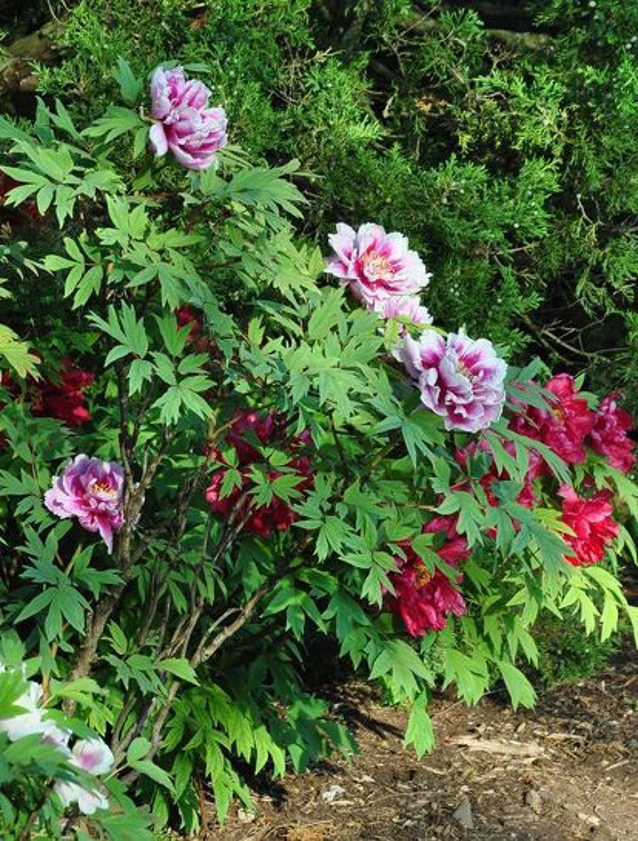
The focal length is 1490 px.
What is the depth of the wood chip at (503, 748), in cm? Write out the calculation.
Opposite edges: (450, 743), (544, 751)
True size ≈ 30.0 cm
Size in pixels = √((544 − 450)² + (751 − 743)²) = 94 px
Distance from the camera = focal length × true size / size in pixels = 1490 × 30.0 / 94 = 475.5 cm
